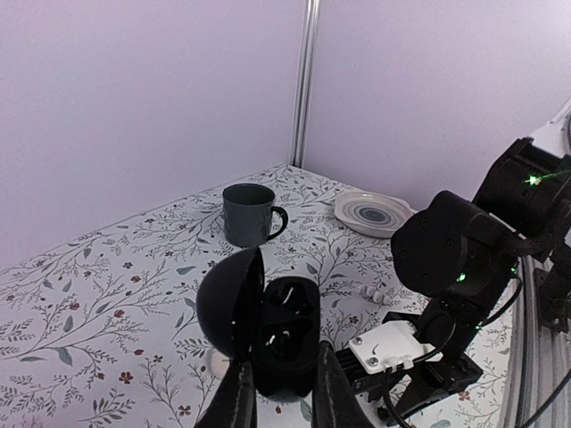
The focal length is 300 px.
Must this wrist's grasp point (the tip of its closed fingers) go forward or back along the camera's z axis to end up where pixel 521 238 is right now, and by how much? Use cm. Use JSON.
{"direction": "forward", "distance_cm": 8.7}

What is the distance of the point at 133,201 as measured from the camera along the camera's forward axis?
573mm

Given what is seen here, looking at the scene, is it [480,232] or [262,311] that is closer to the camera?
[262,311]

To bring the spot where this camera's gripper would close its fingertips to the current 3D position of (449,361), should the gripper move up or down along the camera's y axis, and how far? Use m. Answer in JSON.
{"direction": "down", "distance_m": 0.080}

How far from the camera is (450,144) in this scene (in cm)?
66.6

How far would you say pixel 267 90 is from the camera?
769mm

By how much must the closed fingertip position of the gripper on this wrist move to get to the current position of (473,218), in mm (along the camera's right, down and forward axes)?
(116, -47, 68)

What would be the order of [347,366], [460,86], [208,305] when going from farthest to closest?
[460,86], [347,366], [208,305]

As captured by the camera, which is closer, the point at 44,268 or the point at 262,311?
the point at 262,311

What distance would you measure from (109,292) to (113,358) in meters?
0.121

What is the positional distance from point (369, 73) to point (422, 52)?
15.8 cm

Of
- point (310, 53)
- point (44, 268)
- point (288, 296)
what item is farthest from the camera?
point (310, 53)

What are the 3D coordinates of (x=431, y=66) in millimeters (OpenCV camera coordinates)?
(364, -353, 629)

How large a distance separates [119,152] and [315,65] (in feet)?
1.989

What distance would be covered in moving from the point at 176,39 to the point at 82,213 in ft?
1.242

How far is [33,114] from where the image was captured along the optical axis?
13.87 inches

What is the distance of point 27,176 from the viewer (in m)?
0.376

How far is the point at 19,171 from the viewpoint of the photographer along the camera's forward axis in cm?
36.2

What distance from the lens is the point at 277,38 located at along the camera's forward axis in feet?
2.363

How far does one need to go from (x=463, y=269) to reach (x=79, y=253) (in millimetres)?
554

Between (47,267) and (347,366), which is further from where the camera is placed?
(47,267)

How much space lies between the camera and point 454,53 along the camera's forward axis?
0.581m

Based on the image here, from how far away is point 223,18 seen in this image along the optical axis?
569 millimetres

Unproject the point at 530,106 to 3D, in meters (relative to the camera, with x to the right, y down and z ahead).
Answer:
(0.565, -0.237, 0.508)

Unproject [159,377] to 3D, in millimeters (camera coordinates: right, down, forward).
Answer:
(-138, 186, 285)

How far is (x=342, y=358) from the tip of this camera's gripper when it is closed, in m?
0.137

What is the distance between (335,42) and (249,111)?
0.324 metres
